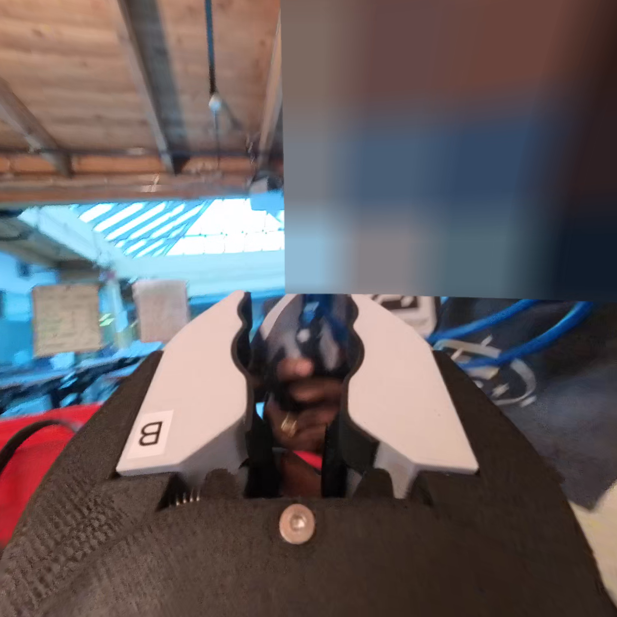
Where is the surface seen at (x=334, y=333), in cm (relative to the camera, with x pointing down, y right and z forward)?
(1.9, 1.8, 22.0)

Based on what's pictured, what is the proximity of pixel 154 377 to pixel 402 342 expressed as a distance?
7.4 cm

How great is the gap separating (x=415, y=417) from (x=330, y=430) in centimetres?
8.6

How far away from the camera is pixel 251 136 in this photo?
12.939ft

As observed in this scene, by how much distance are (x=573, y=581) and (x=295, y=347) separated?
18.5 centimetres

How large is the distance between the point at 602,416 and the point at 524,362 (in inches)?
2.28

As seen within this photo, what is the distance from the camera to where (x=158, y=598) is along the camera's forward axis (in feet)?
0.131

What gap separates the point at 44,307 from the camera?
4.290ft

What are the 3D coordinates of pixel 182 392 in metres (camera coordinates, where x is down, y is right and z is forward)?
(0.022, -0.033, 0.076)

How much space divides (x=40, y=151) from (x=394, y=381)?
4.483 metres

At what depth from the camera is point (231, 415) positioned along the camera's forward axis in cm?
7.1

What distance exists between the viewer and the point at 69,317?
1349mm

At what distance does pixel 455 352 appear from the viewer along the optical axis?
10.14 inches

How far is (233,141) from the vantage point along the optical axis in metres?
4.007

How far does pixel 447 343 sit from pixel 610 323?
0.386ft

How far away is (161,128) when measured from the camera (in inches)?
130.76

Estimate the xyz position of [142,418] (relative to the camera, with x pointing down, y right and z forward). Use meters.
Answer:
(0.026, -0.039, 0.070)

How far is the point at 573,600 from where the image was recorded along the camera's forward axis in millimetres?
44
